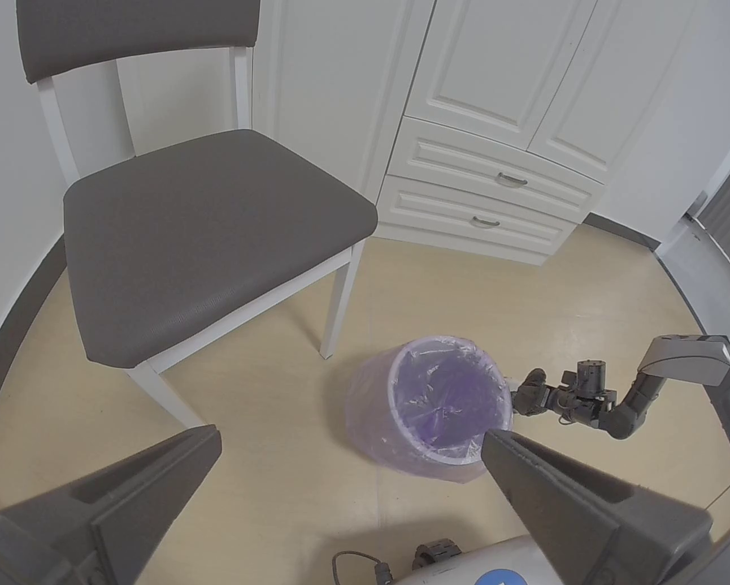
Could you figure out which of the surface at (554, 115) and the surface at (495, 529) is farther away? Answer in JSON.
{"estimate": "surface at (554, 115)"}
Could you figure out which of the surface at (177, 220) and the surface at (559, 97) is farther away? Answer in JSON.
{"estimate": "surface at (559, 97)"}
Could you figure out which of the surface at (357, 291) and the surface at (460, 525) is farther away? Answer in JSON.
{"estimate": "surface at (357, 291)"}
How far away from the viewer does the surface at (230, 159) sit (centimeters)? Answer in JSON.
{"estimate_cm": 41.3}
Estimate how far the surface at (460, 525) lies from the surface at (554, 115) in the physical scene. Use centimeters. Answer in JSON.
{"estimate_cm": 108.6}
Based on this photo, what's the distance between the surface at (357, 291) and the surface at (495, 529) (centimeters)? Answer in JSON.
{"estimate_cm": 73.2}
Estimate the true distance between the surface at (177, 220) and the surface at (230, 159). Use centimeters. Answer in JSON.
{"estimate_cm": 16.4}
